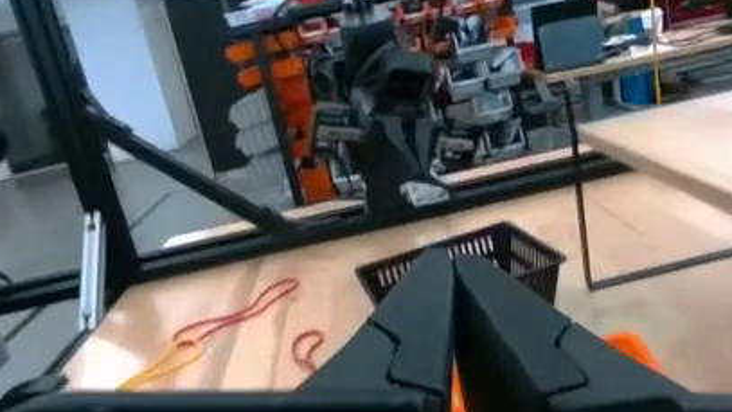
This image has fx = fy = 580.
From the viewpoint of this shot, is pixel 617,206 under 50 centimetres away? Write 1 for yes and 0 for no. 0
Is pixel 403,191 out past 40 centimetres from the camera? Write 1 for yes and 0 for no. 1
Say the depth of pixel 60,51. about 69.1 centimetres
